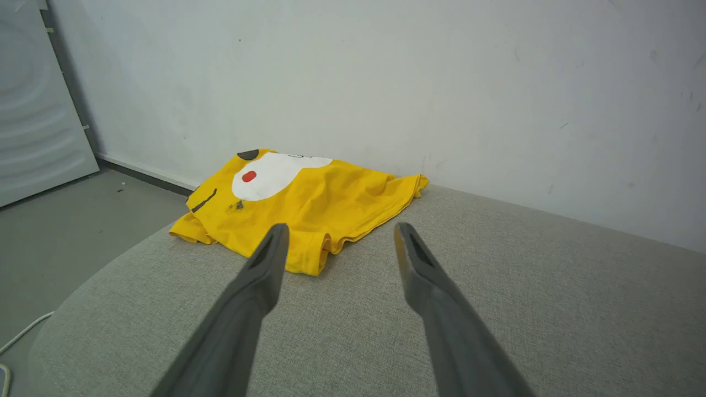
[request] Pixel x=552, y=325 vs pixel x=606, y=65, which is nearer the lens? Use a full sentence.
[reply] Of pixel x=552, y=325 and pixel x=606, y=65, the shallower in depth is pixel x=552, y=325.
[request] Please report the distance between the lens and pixel x=242, y=318. [cm] Use a full sentence.
[reply] Judging by eye, pixel x=242, y=318 is 7 cm from the camera.
[request] Find the depth of pixel x=217, y=84. [cm] Use a full sentence.
[reply] The estimated depth of pixel x=217, y=84 from the camera is 80 cm.
[request] Pixel x=416, y=380: less than 37 cm from camera? (yes/no)
[reply] yes
[request] Which lies at a shorter distance from the camera: pixel x=262, y=208 or pixel x=381, y=156? Use a full sentence.
[reply] In this photo, of pixel x=262, y=208 and pixel x=381, y=156, the one closer to the camera is pixel x=262, y=208.
[request] Tell me how far it is between pixel x=416, y=380 and pixel x=217, y=84. [cm] Tell me briefly.
[reply] As the crow flies, pixel x=416, y=380 to pixel x=217, y=84 is 87 cm.
